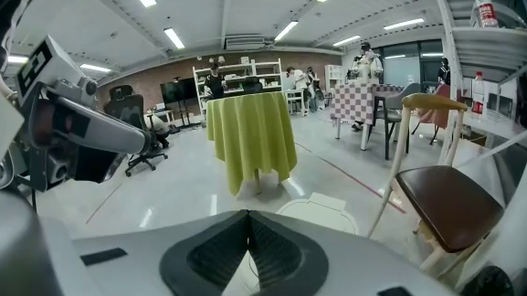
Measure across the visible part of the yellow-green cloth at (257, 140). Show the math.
Actual size ~ 57.7 cm
Edge pixels: (214, 149), (292, 133)
Size in the image = sqrt((292 - 214)**2 + (149 - 133)**2) = 80 px
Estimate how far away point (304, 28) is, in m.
3.51
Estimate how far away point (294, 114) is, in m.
4.30
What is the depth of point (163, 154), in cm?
199.4
